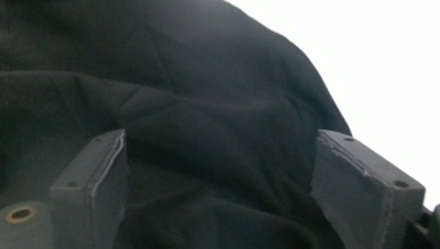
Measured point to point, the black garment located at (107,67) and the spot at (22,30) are 6.6 cm apart.
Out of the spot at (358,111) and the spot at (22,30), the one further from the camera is the spot at (22,30).
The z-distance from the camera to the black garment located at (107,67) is 17.3 cm.
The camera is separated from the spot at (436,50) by 16.8 cm.
